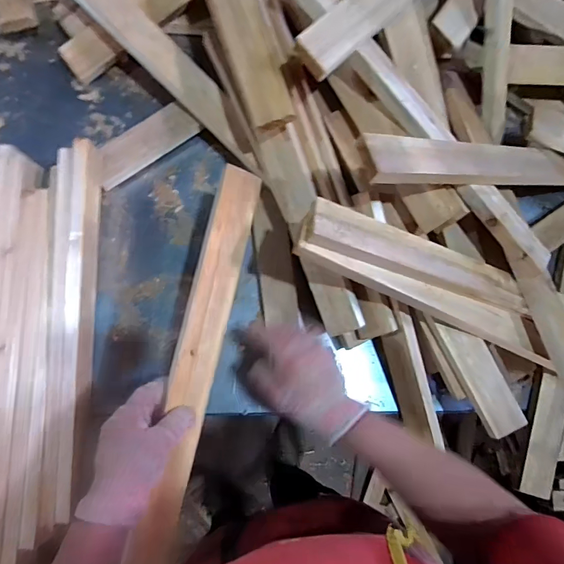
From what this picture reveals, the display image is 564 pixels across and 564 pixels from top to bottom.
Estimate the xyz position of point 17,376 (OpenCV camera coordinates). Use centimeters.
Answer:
(-34.2, 12.5, 51.7)

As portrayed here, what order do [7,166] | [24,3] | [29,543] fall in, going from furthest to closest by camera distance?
1. [24,3]
2. [7,166]
3. [29,543]

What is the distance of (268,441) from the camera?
130.8 centimetres

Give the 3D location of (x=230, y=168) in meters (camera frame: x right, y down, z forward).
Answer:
(-0.063, -0.136, 0.513)

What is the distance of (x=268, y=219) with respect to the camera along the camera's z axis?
621 mm

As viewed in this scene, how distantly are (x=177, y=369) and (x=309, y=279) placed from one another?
0.699 feet

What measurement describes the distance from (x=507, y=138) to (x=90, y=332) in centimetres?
75.5

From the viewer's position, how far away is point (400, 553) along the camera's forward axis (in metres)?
0.25

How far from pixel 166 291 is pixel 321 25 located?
39.5 centimetres

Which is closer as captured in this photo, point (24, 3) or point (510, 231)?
point (510, 231)

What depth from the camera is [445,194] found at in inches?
20.98

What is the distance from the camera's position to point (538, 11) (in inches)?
27.56

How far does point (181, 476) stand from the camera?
45.6 centimetres

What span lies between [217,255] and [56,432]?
1.026 feet

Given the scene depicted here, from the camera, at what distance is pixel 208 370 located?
482mm

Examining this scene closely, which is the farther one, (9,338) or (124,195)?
(124,195)

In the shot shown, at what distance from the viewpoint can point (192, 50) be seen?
728 mm

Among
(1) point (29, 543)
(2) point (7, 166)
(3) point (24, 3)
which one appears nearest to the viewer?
(1) point (29, 543)

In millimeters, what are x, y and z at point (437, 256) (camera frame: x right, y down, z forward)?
(199, -29, 514)

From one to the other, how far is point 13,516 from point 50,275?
1.013 feet

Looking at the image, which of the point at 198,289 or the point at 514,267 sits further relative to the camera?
the point at 514,267

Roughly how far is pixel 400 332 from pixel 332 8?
0.41 m

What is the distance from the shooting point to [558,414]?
0.61m
